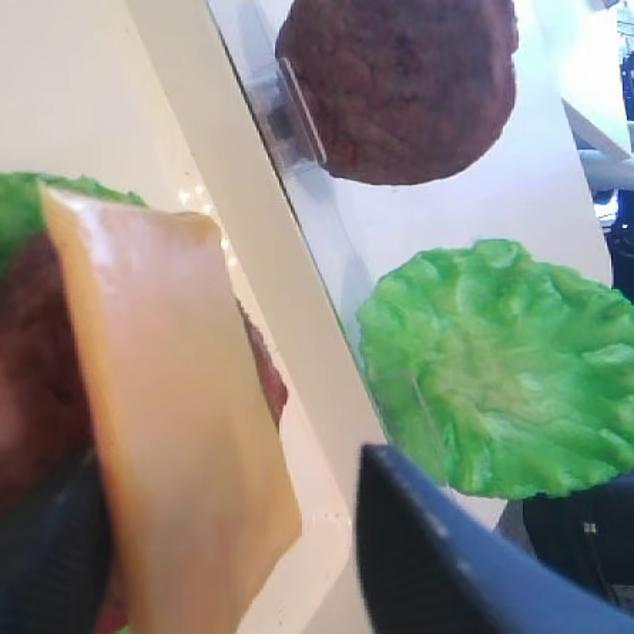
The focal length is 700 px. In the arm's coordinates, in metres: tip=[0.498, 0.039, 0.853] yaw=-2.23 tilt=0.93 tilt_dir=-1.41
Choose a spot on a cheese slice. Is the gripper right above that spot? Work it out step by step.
Cheese slice: at (173, 428)
Where the gripper would land: (212, 471)
Offset right in the picture: about -0.011 m
Offset up in the picture: about 0.007 m
Picture right, in the arm's axes = (cos(yaw), sin(yaw)) = (cos(-2.23), sin(-2.23)) = (-0.612, -0.790)
Picture up, in the arm's axes = (-sin(yaw), cos(yaw)) = (0.790, -0.612)
Move = offset right * picture right + offset up * picture up = -0.011 * (-0.612, -0.790) + 0.007 * (0.790, -0.612) = (0.012, 0.004) m
Target = tip + move = (0.498, 0.039) + (0.012, 0.004) = (0.510, 0.043) m
Distance to move = sqrt(0.012^2 + 0.004^2) = 0.013 m
Lined up (within 0.02 m)? 0.013 < 0.02, so yes
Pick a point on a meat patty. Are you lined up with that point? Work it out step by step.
Meat patty: at (399, 79)
Where the gripper would land: (212, 471)
Offset right in the picture: about 0.108 m
Offset up in the picture: about 0.137 m
Picture right, in the arm's axes = (cos(yaw), sin(yaw)) = (cos(-2.23), sin(-2.23)) = (-0.612, -0.790)
Picture up, in the arm's axes = (-sin(yaw), cos(yaw)) = (0.790, -0.612)
Move = offset right * picture right + offset up * picture up = 0.108 * (-0.612, -0.790) + 0.137 * (0.790, -0.612) = (0.042, -0.169) m
Target = tip + move = (0.498, 0.039) + (0.042, -0.169) = (0.540, -0.130) m
Distance to move = sqrt(0.042^2 + (-0.169)^2) = 0.174 m
Lined up (within 0.02 m)? 0.174 >= 0.02, so no
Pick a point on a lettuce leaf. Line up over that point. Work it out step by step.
Lettuce leaf: at (507, 371)
Where the gripper would land: (212, 471)
Offset right in the picture: about 0.184 m
Offset up in the picture: about 0.041 m
Picture right, in the arm's axes = (cos(yaw), sin(yaw)) = (cos(-2.23), sin(-2.23)) = (-0.612, -0.790)
Picture up, in the arm's axes = (-sin(yaw), cos(yaw)) = (0.790, -0.612)
Move = offset right * picture right + offset up * picture up = 0.184 * (-0.612, -0.790) + 0.041 * (0.790, -0.612) = (-0.080, -0.170) m
Target = tip + move = (0.498, 0.039) + (-0.080, -0.170) = (0.418, -0.131) m
Distance to move = sqrt((-0.080)^2 + (-0.170)^2) = 0.188 m
Lined up to begin with (within 0.02 m)? 0.188 >= 0.02, so no
